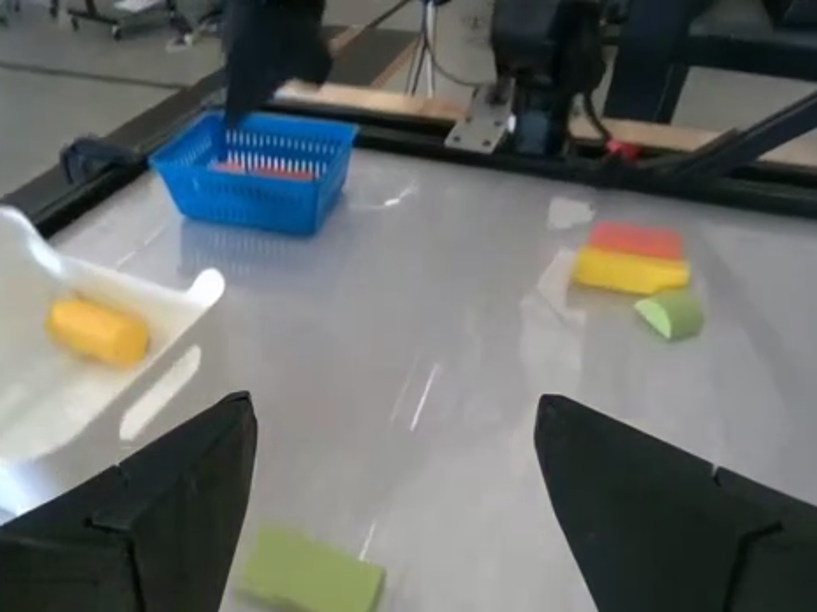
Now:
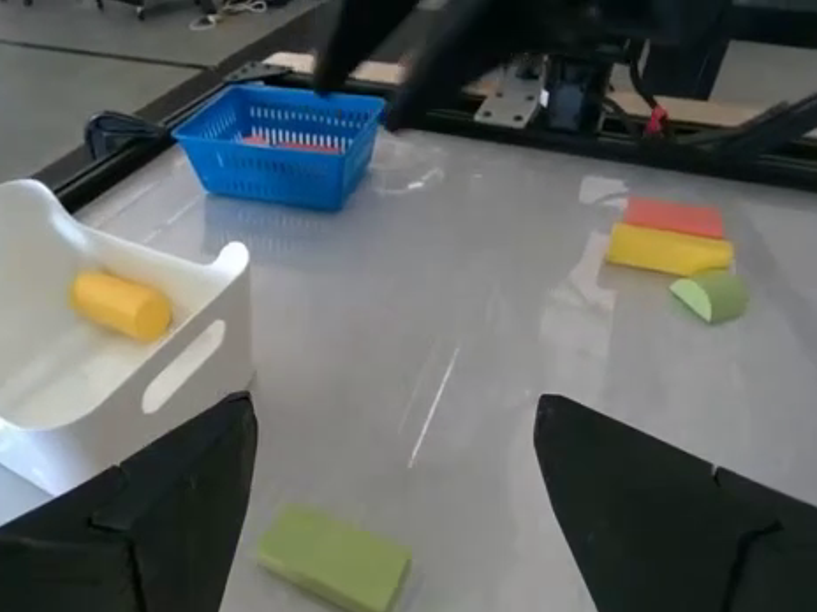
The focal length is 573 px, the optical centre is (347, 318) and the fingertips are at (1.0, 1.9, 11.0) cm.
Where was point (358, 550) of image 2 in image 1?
[334, 569]
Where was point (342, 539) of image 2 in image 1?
[319, 559]
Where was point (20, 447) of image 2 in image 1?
out of view
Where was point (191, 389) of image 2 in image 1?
[169, 414]
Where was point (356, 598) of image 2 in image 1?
out of view
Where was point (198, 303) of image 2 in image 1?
[175, 329]
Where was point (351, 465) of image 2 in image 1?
[330, 484]
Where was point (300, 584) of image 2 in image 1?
[276, 606]
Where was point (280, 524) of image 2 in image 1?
[259, 545]
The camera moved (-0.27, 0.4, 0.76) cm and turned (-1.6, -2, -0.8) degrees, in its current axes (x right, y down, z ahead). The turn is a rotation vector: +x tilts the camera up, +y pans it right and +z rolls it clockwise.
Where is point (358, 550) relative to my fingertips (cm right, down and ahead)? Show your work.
Same point in image 1: (334, 569)
Lens distortion: small
Without the rotation = (334, 569) rotated by (1.6, 2, 0.8) degrees = (351, 550)
Disparity in x = 351 - 358 = -7 px, too small to triangulate
Estimated depth: about 24.6 cm
Right of the camera = (x - centre x) * depth / focal length = (358 - 347) * 24.6 / 573 = 0.5 cm
Down from the camera = (y - centre y) * depth / focal length = (550 - 318) * 24.6 / 573 = 10.0 cm
From the fingertips = (right, down, depth) - fingertips = (0.5, 10.0, 24.6) - (1.0, 1.9, 11.0) = (-0.5, 8.1, 13.6) cm
Is that point where the fingertips would close? no
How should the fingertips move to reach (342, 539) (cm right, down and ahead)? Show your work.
Same point in image 1: (319, 559)
Lens distortion: small
Without the rotation = (319, 559) rotated by (1.6, 2, 0.8) degrees = (336, 540)
Disparity in x = 336 - 342 = -6 px, too small to triangulate
Estimated depth: about 25.0 cm
Right of the camera = (x - centre x) * depth / focal length = (342 - 347) * 25.0 / 573 = -0.2 cm
Down from the camera = (y - centre y) * depth / focal length = (539 - 318) * 25.0 / 573 = 9.6 cm
From the fingertips = (right, down, depth) - fingertips = (-0.2, 9.6, 25.0) - (1.0, 1.9, 11.0) = (-1.2, 7.7, 14.0) cm
Is that point where the fingertips would close? no
